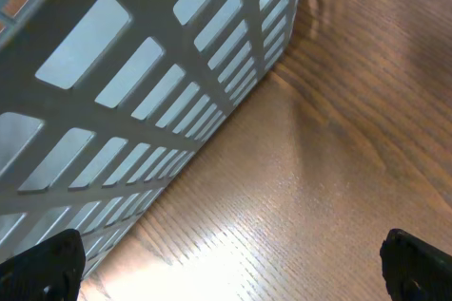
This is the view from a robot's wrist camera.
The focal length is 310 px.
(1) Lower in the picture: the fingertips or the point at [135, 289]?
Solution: the point at [135, 289]
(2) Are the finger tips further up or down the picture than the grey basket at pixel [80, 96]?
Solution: down
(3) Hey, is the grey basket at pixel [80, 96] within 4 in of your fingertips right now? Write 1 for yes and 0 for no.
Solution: 1
